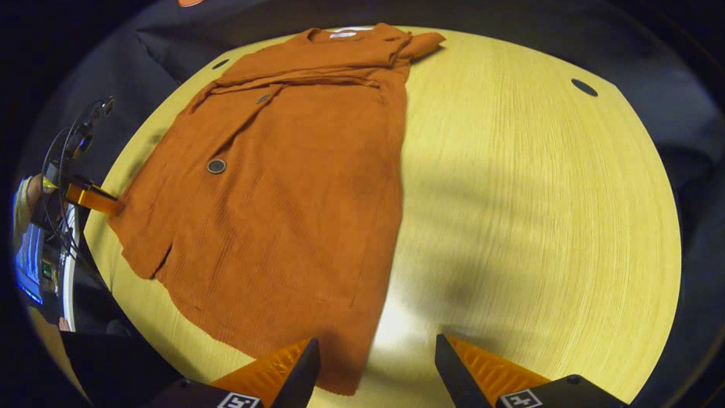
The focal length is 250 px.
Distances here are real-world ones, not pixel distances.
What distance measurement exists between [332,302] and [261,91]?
1.100 ft

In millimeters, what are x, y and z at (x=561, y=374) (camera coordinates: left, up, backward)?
(-157, -145, -99)

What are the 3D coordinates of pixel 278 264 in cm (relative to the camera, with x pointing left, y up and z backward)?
(6.4, -5.0, -17.4)

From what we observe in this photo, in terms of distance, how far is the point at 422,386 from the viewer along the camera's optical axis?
4.87 inches

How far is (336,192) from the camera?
7.87 inches

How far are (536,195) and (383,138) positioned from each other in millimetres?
151

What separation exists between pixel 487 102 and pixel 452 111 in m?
0.055

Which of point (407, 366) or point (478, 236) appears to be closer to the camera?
point (407, 366)

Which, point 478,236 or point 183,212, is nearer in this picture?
point 478,236

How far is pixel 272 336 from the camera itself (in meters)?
0.146

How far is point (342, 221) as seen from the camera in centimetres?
18.6

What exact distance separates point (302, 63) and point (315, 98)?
0.350ft

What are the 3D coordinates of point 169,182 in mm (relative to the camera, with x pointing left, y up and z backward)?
(262, 45, -262)

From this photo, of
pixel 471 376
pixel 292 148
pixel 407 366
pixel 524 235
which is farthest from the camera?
pixel 292 148

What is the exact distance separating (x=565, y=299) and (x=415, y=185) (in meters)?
0.166

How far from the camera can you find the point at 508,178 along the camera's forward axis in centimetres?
19.3

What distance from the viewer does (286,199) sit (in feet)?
0.666

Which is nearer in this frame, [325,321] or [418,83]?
[325,321]

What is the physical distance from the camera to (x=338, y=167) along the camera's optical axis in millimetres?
213

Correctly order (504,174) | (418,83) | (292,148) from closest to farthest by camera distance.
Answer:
1. (504,174)
2. (292,148)
3. (418,83)

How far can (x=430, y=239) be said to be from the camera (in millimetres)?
178

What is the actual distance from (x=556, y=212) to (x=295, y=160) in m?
0.242

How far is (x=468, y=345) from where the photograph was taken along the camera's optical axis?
0.110m
